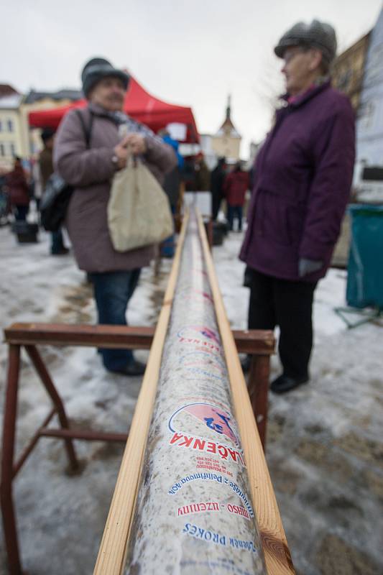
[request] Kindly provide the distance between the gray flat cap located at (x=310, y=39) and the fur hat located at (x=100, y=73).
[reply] I get 98 cm.
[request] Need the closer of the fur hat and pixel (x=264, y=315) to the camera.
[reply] The fur hat is closer.
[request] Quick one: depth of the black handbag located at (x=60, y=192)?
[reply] 188 cm.
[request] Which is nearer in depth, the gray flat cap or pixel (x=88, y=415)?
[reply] Pretty sure it's the gray flat cap.
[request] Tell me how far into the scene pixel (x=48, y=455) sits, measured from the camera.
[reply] 179 cm or so.
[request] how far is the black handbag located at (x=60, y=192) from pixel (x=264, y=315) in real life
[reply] Around 133 cm.
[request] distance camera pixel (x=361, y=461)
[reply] 174 cm or so.
